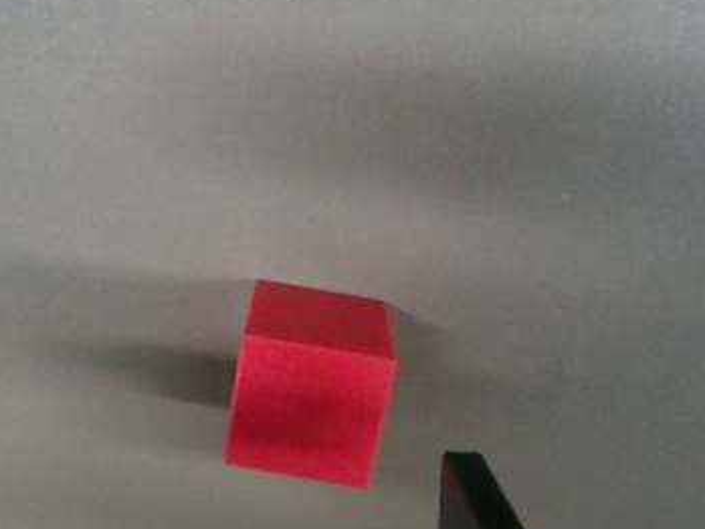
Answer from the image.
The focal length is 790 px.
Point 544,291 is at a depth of 199 millimetres.
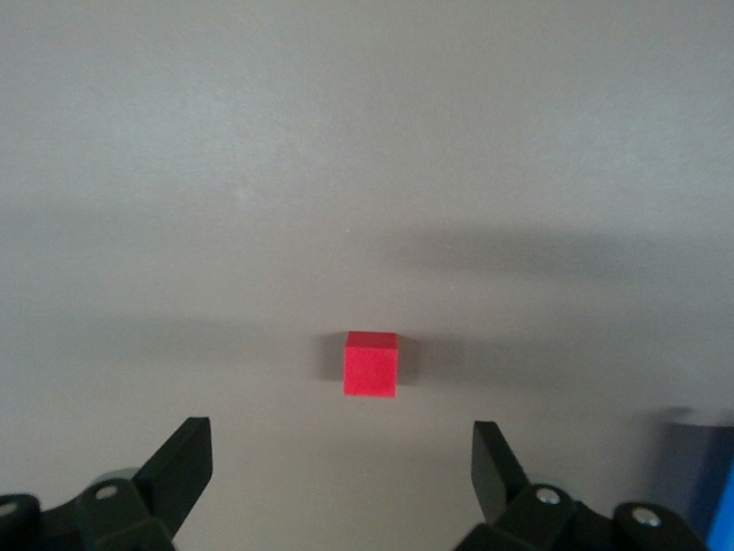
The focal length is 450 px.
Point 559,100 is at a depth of 281 millimetres.
